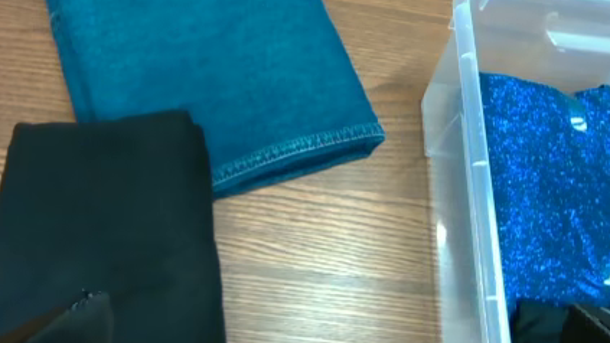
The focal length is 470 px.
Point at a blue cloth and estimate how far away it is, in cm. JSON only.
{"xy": [192, 26], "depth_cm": 38.8}
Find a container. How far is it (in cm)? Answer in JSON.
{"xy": [577, 41], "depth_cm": 39.1}
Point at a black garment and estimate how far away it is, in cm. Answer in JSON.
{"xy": [103, 218], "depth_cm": 30.2}
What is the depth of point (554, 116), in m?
0.405
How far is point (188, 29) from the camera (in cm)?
38.7
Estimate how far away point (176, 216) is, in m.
0.306
